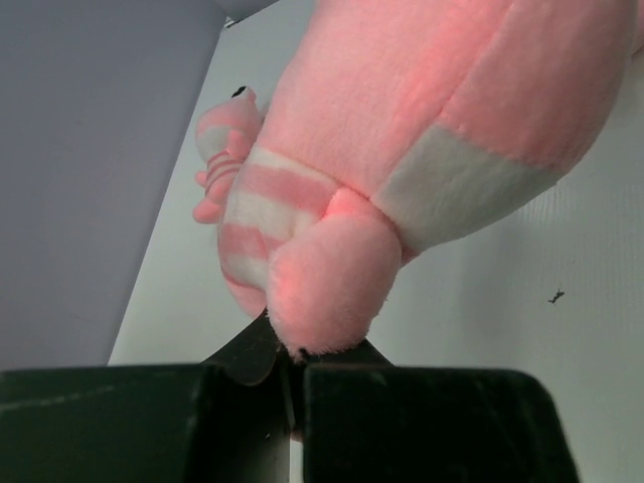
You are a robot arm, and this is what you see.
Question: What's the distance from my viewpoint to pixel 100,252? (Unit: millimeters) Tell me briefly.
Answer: By my estimate, pixel 100,252 is 631 mm from the camera.

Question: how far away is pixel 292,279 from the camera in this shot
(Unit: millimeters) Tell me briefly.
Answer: Pixel 292,279 sits 90 mm from the camera.

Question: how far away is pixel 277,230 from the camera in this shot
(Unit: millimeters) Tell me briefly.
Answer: The camera sees pixel 277,230 at a depth of 114 mm.

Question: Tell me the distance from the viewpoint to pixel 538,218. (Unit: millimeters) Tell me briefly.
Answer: The distance between the lens and pixel 538,218 is 320 mm.

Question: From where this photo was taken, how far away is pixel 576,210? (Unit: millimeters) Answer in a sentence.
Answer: From the viewpoint of this photo, pixel 576,210 is 306 mm away.

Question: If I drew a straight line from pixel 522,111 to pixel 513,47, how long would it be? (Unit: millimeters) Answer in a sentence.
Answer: Measured point to point, pixel 522,111 and pixel 513,47 are 13 mm apart.

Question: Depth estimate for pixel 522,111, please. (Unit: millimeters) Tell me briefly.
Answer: The range from the camera to pixel 522,111 is 83 mm.

